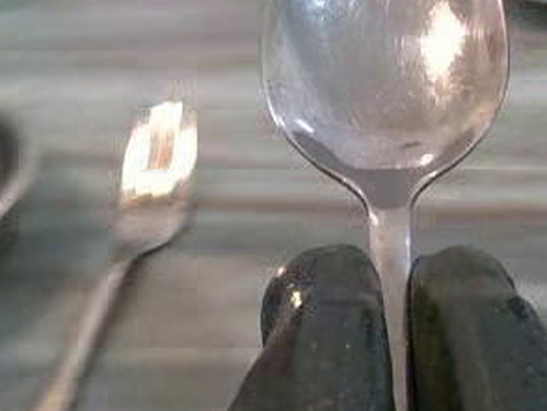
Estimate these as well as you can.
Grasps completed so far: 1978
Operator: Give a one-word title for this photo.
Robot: Cutlery
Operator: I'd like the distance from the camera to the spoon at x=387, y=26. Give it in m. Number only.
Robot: 0.125
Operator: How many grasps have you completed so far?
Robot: 1978 grasps
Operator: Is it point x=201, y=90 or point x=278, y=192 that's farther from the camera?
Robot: point x=201, y=90
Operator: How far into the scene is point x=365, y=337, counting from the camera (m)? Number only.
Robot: 0.073
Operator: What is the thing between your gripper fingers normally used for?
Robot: It is normally used for scooping up, stirring or eating food.
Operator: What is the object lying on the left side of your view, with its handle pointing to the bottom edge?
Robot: It is a metal fork.
